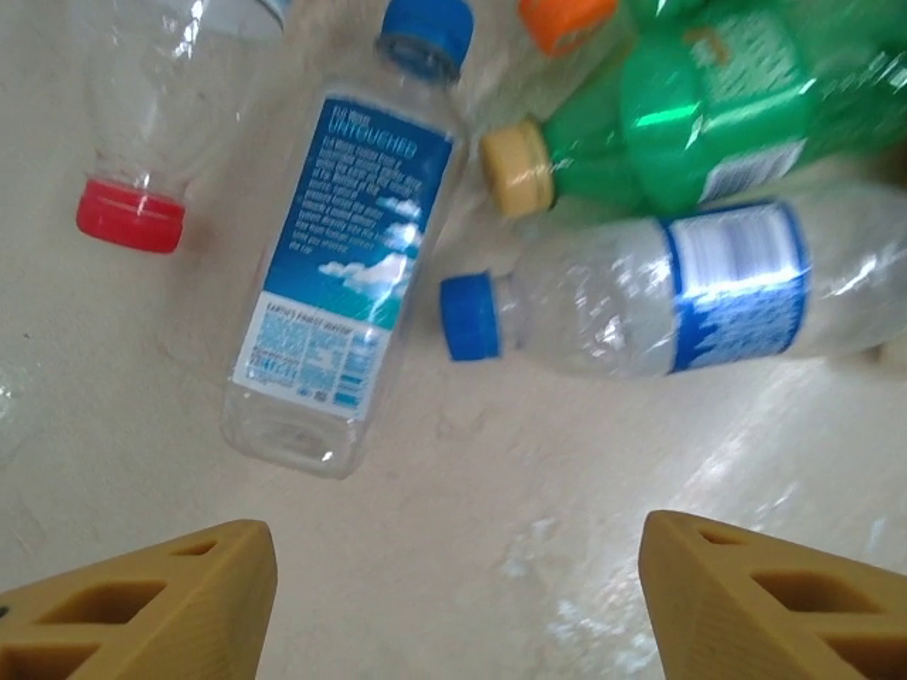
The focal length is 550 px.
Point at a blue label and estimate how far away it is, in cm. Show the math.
Pixel: (739, 258)
Endpoints: (727, 210), (746, 358)
Size in the image = sqrt((746 - 727)^2 + (358 - 210)^2) = 149 px
True size ≈ 4.9 cm
Depth = focal length * true size / size in the image = 550 * 4.9 / 149 = 18.1 cm
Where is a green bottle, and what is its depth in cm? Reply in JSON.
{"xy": [734, 92], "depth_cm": 16.2}
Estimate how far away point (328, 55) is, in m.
0.218
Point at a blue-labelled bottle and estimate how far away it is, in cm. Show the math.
Pixel: (386, 135)
Endpoints: (288, 206), (429, 250)
Size in the image = sqrt((429 - 288)^2 + (250 - 206)^2) = 148 px
True size ≈ 4.3 cm
Depth = focal length * true size / size in the image = 550 * 4.3 / 148 = 16.0 cm
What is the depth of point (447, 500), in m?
0.219
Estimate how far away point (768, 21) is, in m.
0.165
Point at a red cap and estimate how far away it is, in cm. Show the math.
Pixel: (118, 213)
Endpoints: (123, 244), (138, 189)
Size in the image = sqrt((138 - 123)^2 + (244 - 189)^2) = 57 px
True size ≈ 1.9 cm
Depth = focal length * true size / size in the image = 550 * 1.9 / 57 = 18.3 cm
